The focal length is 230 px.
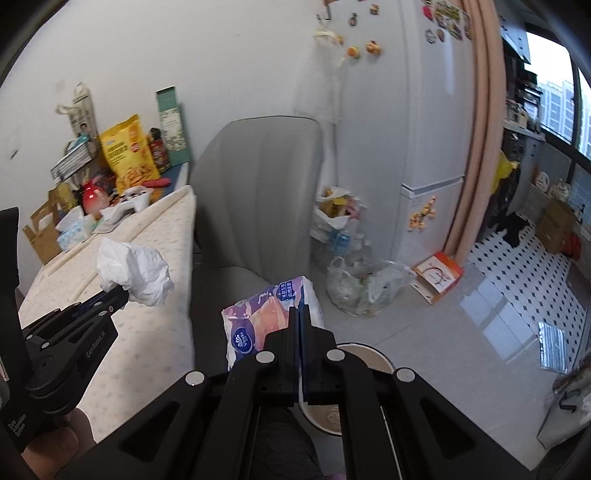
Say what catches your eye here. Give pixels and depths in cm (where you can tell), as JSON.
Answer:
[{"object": "grey chair", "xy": [258, 192], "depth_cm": 56.8}, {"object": "daylit window", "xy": [553, 100]}, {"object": "white fridge", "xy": [424, 129], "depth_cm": 60.2}, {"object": "white wall", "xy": [184, 44]}]

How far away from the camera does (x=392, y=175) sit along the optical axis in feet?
2.673

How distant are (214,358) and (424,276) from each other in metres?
1.023

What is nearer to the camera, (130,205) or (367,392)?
(367,392)

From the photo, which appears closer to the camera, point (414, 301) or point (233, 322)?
point (233, 322)

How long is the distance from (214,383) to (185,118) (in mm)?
1057

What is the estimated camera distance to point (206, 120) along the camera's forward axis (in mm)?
825

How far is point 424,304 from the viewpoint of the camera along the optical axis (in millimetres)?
1028

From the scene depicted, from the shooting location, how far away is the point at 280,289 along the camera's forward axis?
0.469 ft

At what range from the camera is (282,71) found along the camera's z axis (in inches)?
31.26

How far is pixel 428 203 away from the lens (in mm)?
832

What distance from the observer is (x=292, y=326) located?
10.2cm

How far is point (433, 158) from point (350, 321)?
31.79 inches

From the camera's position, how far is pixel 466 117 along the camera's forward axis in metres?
0.633

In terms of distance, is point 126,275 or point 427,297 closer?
point 126,275

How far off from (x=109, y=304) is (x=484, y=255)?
184.4 centimetres

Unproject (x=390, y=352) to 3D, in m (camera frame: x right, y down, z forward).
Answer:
(0.422, 0.438, 0.877)

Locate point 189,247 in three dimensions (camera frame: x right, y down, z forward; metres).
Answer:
(-0.207, -0.011, 0.409)
